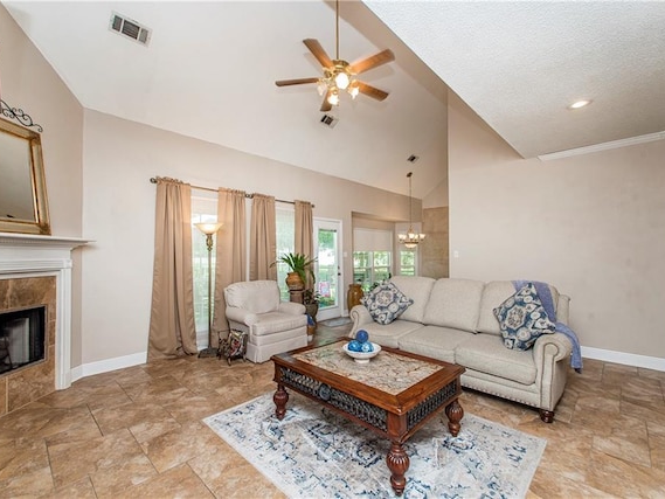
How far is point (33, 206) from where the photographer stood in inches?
116

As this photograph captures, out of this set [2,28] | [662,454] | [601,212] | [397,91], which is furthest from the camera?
[397,91]

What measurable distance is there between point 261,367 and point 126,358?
155 centimetres

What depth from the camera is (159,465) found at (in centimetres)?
202

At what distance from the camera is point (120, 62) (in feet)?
10.8

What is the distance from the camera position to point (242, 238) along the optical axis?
4.74 metres

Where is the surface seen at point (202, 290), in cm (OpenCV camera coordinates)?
(-179, 57, 452)

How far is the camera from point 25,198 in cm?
288

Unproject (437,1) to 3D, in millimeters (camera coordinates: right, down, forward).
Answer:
(544, -1277, 1656)

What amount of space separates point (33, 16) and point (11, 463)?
3.36 meters

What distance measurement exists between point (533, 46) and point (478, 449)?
258 cm

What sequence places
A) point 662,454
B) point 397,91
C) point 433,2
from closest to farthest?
point 433,2, point 662,454, point 397,91

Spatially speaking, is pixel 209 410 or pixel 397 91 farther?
pixel 397 91

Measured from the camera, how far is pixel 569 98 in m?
2.60

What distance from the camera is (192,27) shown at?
321 cm

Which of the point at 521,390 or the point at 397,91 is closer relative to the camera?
the point at 521,390

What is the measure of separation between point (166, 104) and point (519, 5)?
366 cm

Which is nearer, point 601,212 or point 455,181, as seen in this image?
point 601,212

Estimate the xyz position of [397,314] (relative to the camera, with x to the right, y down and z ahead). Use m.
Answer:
(0.75, 0.74, 3.66)

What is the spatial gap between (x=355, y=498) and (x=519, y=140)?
3.74 meters

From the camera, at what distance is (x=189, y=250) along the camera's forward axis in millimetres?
4242

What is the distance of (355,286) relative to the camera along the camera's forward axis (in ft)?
21.2

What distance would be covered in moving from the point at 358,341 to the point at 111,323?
9.63ft
